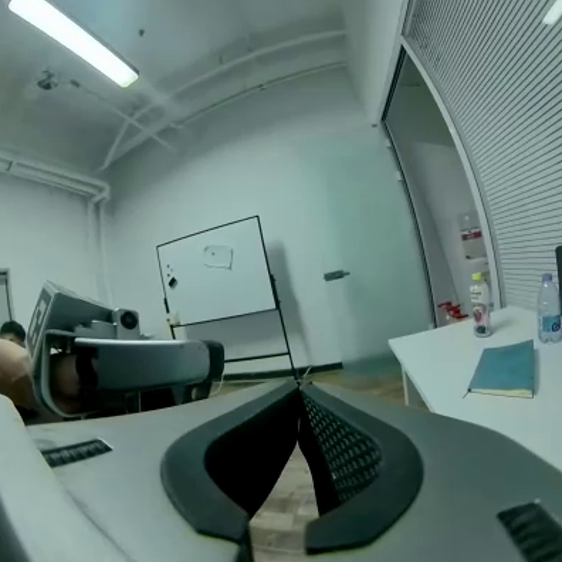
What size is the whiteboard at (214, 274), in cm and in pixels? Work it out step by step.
Real size: about 86.8 cm
Edge pixels: (207, 231), (223, 319)
Size in the image = sqrt((223 - 207)^2 + (319 - 231)^2) = 89 px
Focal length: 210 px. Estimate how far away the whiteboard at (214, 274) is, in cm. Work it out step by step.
Depth = focal length * real size / size in the image = 210 * 86.8 / 89 = 204.8 cm
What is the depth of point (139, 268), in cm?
242.6
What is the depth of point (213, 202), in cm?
226.9
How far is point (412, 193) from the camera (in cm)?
173.9
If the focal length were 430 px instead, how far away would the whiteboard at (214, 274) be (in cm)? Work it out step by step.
Depth = focal length * real size / size in the image = 430 * 86.8 / 89 = 419.4 cm
